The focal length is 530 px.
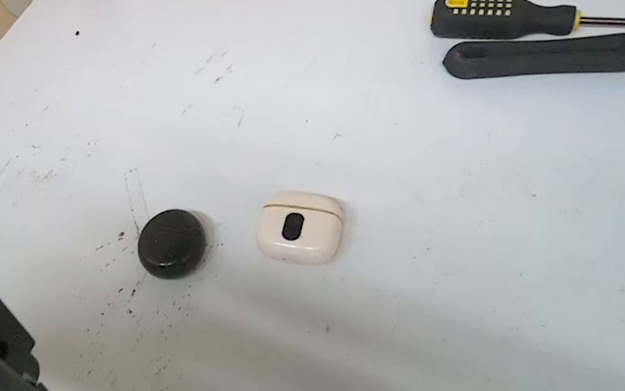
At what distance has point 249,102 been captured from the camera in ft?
1.46

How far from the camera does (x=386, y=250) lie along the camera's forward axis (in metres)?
0.35

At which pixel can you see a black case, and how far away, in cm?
(172, 242), 35.5 cm

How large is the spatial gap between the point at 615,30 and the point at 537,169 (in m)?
0.13

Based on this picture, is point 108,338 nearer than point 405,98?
Yes

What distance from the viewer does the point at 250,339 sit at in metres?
0.33

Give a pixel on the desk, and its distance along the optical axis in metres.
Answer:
[560, 318], 0.319 metres

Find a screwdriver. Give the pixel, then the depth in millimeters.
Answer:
(501, 15), 419 millimeters

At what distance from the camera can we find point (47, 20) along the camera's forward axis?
1.886 feet

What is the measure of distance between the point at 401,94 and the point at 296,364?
208 millimetres

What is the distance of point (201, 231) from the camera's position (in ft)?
1.20

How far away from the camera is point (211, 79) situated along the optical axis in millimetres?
469

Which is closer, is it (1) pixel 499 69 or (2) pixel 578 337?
(2) pixel 578 337

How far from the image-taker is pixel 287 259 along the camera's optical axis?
34.7 cm

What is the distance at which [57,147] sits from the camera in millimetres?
452

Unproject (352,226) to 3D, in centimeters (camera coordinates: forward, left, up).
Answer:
(36.6, -2.2, -2.0)

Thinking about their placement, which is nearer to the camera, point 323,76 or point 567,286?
point 567,286

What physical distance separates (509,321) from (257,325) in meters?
0.14

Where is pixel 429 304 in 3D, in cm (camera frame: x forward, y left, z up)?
(33.1, -6.3, -5.9)

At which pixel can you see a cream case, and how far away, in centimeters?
[300,226], 34.3 centimeters

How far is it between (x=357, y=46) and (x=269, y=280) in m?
0.21
